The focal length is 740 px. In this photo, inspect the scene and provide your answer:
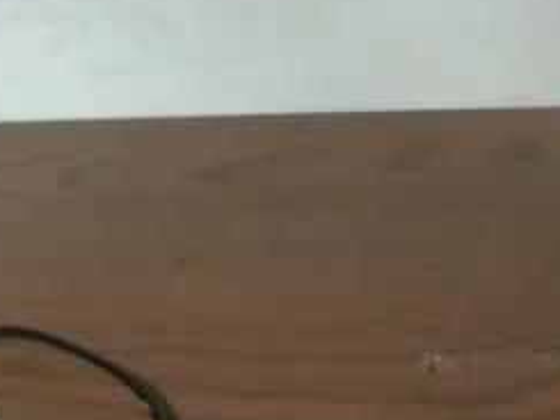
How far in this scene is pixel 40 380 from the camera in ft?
1.201

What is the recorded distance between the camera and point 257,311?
1.289 ft

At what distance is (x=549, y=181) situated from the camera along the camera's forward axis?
1.577ft

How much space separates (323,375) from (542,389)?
0.328 feet

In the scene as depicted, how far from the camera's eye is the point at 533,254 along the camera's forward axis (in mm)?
409

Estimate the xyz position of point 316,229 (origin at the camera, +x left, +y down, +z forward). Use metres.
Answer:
(-0.024, 0.012, 0.458)

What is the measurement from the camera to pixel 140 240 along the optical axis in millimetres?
466

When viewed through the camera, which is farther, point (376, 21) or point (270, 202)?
point (376, 21)

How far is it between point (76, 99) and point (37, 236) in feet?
0.622

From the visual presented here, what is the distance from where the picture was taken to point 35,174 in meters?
0.561

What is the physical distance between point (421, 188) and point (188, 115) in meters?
0.231

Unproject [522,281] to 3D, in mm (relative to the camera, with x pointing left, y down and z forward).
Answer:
(-131, 39, 389)

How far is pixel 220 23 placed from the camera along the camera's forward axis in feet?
1.942

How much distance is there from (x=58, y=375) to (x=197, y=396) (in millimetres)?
72

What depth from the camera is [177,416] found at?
33.3 cm

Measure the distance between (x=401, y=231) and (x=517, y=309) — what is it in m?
0.097

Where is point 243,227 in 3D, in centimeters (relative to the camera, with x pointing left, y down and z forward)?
(2.1, 1.1, 47.0)

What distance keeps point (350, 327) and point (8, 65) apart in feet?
1.330

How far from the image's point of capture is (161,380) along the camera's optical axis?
14.00 inches

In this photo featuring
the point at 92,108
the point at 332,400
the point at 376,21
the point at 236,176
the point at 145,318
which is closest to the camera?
the point at 332,400

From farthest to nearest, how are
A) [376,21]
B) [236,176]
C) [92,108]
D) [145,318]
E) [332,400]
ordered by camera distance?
[92,108], [376,21], [236,176], [145,318], [332,400]

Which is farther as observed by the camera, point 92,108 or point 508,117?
point 92,108

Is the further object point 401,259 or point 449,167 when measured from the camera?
point 449,167
